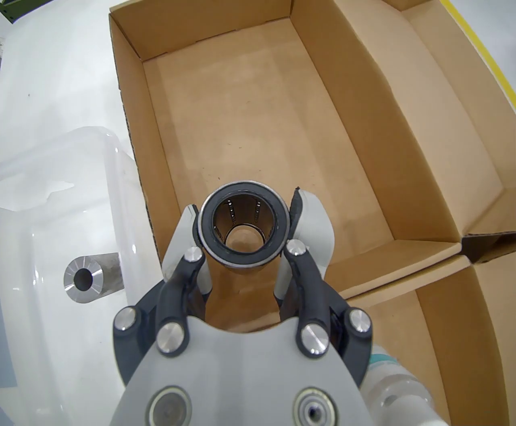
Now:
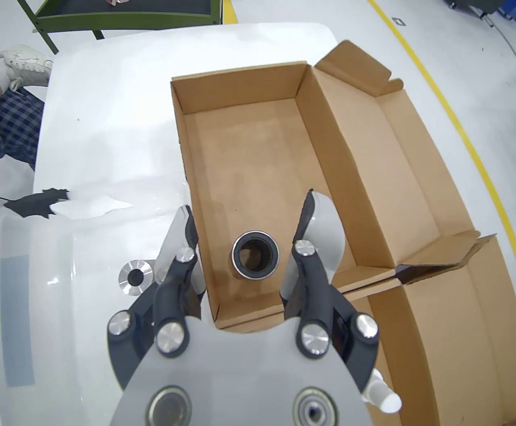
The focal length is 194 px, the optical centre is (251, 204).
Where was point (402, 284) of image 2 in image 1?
[472, 263]
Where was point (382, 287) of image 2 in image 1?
[443, 272]
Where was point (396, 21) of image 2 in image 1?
out of view
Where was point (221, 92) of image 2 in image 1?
[184, 20]
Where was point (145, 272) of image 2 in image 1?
[93, 272]
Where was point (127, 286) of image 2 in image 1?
[75, 291]
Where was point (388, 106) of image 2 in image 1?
[419, 21]
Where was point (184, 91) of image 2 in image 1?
[132, 27]
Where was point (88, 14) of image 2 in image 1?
out of view
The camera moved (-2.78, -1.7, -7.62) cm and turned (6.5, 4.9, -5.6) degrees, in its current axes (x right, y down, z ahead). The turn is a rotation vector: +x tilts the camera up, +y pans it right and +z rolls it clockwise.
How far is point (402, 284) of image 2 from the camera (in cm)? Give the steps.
Match in image 1: (472, 263)
Lens distortion: too large to triangulate
Depth by eye ~ 20.6 cm
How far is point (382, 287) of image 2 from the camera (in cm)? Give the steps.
Match in image 1: (443, 272)
Lens distortion: too large to triangulate
Depth by eye ~ 20.3 cm
